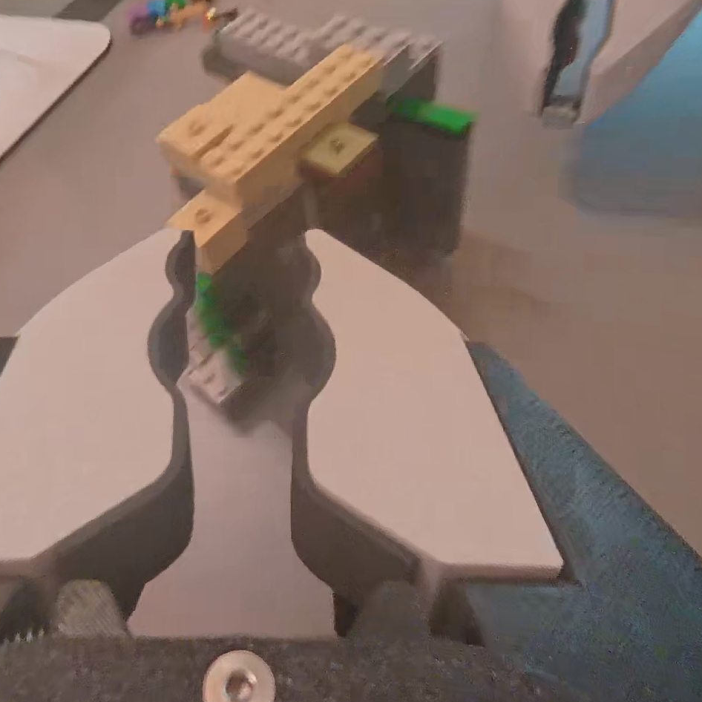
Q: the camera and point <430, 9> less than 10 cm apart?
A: No
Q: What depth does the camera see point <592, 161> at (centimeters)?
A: ~28.0 cm
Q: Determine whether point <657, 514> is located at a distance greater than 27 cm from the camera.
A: No
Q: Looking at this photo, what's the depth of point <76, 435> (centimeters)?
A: ~7.3 cm
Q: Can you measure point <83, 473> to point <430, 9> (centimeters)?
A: ~37.0 cm
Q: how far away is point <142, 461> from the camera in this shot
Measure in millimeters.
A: ~72 mm
